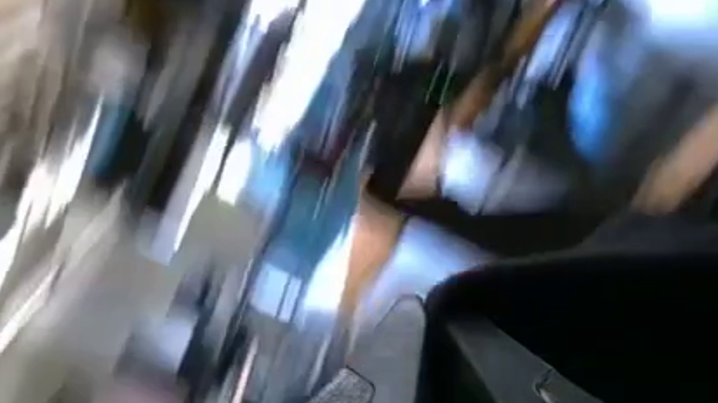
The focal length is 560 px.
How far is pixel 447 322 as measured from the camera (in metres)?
0.091

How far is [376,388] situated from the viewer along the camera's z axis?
0.223 feet

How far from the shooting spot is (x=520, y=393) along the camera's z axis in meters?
0.066

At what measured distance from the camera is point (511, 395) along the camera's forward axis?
0.066 meters
